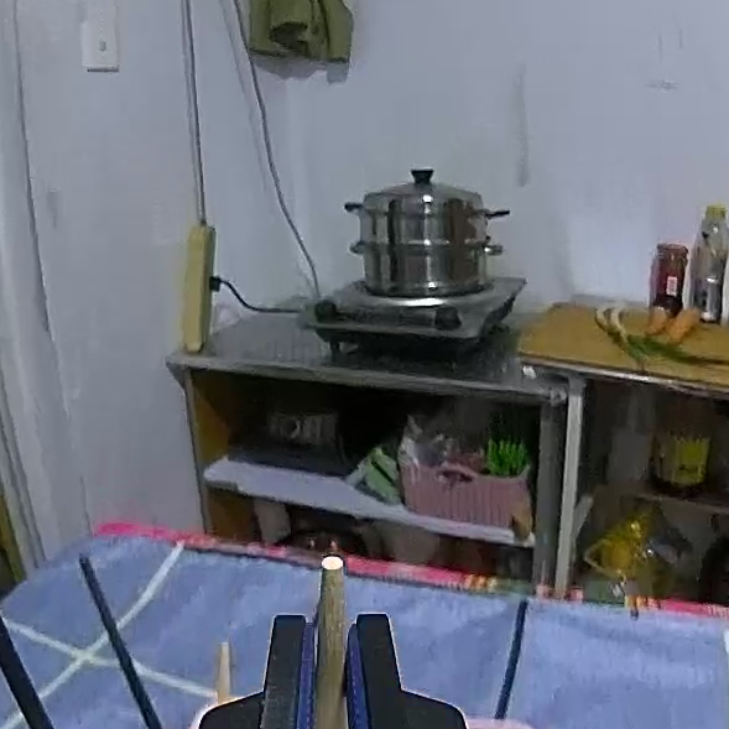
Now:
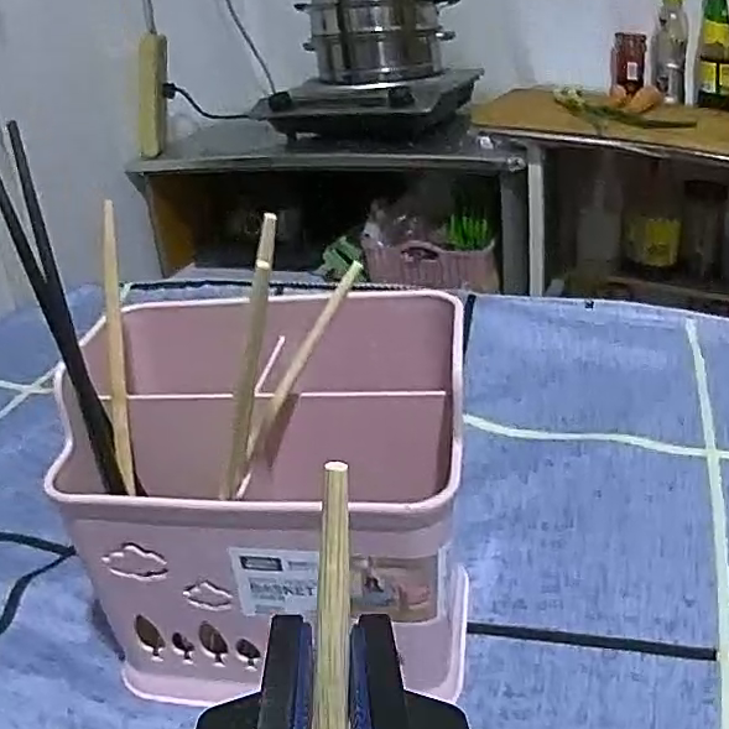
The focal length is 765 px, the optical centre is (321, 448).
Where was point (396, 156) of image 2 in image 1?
[439, 380]
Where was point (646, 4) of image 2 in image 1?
[689, 216]
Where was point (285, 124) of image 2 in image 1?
[330, 334]
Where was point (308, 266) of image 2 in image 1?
[341, 472]
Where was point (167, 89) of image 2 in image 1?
[213, 282]
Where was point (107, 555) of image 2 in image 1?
out of view
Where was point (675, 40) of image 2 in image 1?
[715, 254]
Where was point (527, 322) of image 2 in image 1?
[575, 633]
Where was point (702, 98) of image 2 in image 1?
out of view
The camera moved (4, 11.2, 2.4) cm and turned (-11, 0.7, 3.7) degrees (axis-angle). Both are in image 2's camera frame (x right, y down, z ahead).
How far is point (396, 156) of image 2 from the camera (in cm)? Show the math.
Same point in image 1: (439, 380)
Lens distortion: too large to triangulate
Estimated depth ~ 111.4 cm
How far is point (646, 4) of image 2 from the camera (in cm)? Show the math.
Same point in image 1: (689, 216)
Lens distortion: too large to triangulate
Estimated depth ~ 119.1 cm
